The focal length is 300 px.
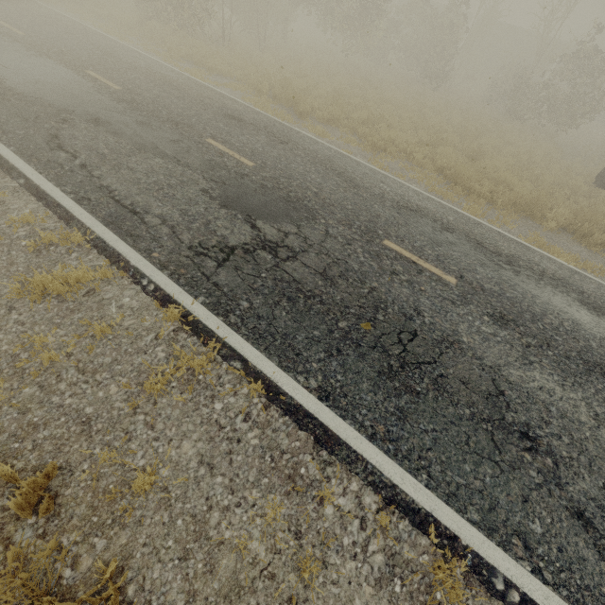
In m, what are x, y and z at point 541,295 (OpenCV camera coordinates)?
(4.61, -0.14, 5.84)

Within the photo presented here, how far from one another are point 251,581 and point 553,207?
12.9 m

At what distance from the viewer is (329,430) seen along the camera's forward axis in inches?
127

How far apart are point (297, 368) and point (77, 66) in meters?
11.3

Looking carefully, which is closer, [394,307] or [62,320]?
[62,320]

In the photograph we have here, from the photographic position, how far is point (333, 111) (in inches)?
449

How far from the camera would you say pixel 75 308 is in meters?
3.72

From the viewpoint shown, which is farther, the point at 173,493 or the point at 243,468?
the point at 243,468

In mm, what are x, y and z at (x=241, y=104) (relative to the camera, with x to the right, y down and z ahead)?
(-2050, -6659, 10172)

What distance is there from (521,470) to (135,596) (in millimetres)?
3807

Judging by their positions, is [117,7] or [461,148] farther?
[117,7]

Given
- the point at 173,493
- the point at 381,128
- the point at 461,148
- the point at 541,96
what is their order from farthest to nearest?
1. the point at 541,96
2. the point at 461,148
3. the point at 381,128
4. the point at 173,493

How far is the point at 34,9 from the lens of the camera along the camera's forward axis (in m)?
12.5

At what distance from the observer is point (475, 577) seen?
2.70 m

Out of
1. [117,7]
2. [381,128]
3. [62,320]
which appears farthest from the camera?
[117,7]

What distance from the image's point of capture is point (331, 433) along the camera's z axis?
127 inches

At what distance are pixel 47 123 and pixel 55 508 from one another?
7.36 meters

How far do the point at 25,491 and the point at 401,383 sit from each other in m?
3.67

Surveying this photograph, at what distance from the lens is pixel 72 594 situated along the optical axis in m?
2.16

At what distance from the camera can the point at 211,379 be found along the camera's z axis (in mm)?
3449

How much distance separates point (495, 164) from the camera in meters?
11.5

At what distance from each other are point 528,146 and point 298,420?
809 inches

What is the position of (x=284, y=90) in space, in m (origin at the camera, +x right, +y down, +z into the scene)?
(-0.70, -8.01, 11.41)
